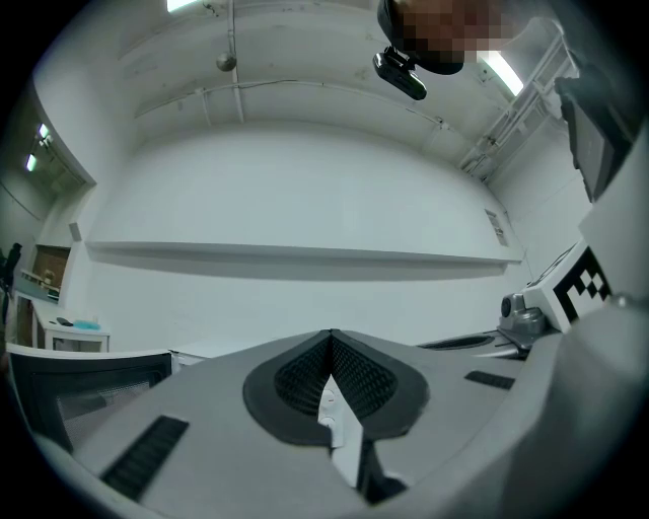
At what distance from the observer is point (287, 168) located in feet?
3.253

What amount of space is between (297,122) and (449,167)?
200.3cm

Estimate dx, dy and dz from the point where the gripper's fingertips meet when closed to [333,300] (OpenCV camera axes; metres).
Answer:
(0.029, 0.191, 0.764)

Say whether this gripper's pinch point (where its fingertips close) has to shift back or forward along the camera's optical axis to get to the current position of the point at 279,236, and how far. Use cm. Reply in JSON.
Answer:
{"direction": "forward", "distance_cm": 68.5}

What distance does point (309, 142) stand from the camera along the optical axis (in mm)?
1162

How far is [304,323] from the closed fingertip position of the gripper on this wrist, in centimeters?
76.8

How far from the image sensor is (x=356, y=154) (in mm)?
1187

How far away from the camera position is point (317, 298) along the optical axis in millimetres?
864

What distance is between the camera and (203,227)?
74.0cm

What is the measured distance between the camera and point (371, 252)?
2.911ft

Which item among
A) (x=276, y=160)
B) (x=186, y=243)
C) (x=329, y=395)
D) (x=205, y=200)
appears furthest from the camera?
(x=276, y=160)

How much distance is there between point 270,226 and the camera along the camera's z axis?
808 mm

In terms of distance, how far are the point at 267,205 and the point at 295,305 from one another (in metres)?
0.613

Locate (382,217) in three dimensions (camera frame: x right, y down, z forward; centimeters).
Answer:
(36.9, -27.3, 95.7)

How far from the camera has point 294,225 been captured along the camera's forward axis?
83.2cm

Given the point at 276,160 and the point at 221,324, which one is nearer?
the point at 221,324

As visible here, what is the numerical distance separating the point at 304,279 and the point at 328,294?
0.164 meters

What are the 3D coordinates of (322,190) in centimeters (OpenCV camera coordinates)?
(-2.5, -45.5, 95.9)

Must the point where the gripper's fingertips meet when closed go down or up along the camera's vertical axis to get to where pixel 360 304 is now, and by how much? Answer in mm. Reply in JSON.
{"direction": "down", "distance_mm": 224}

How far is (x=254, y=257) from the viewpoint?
882mm

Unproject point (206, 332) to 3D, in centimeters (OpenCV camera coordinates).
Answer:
(-67.6, 41.8, 67.9)

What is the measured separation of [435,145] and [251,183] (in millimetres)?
2212

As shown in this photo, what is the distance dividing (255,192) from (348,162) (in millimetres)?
765

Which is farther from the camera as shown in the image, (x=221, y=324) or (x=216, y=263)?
(x=216, y=263)

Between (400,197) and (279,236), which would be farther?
(400,197)

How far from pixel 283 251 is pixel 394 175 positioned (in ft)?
3.683

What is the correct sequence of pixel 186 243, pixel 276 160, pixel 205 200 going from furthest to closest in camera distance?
pixel 276 160
pixel 205 200
pixel 186 243
